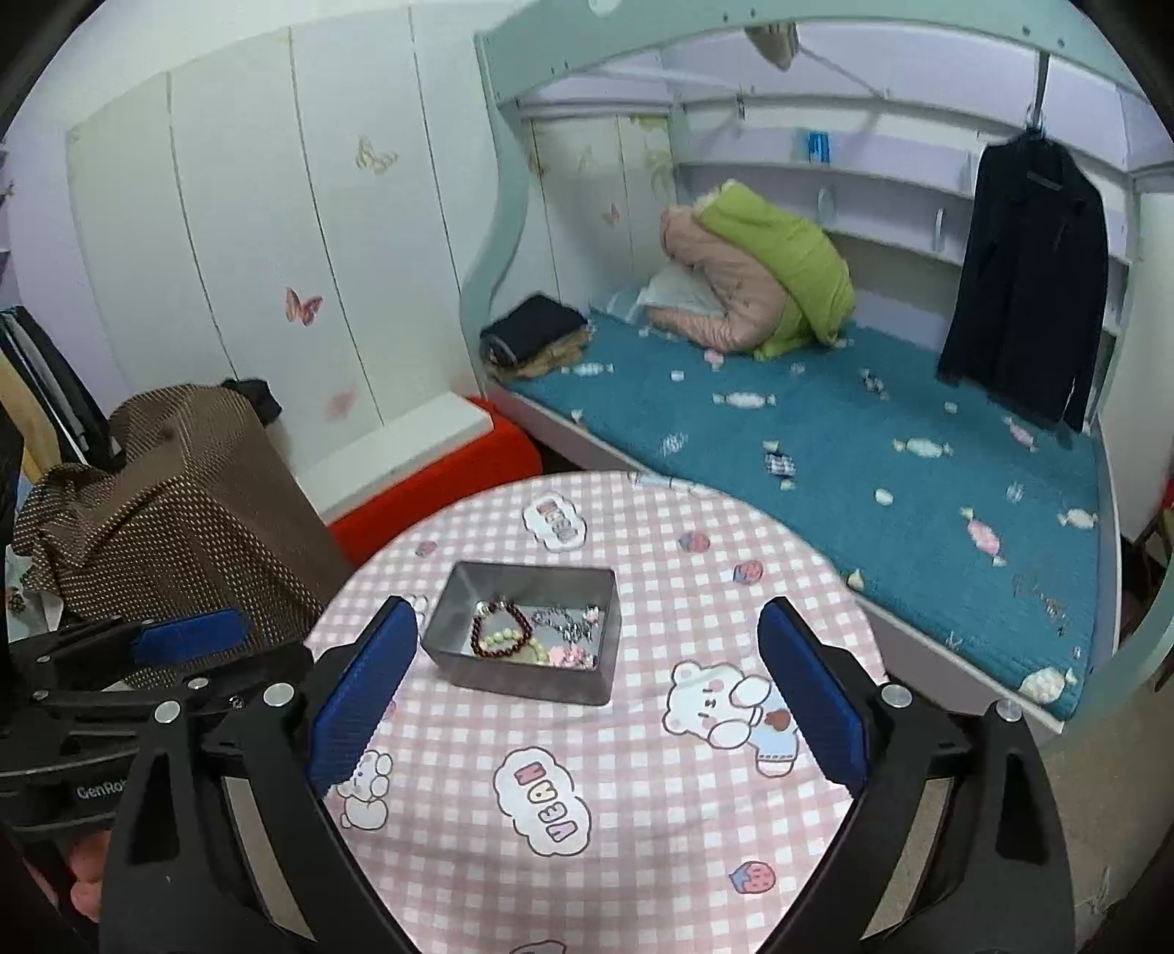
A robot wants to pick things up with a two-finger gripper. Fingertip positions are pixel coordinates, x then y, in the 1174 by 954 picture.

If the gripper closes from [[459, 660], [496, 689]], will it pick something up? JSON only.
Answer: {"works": false, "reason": "finger_hits_object"}

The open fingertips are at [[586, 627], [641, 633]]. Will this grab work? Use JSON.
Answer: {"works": true}

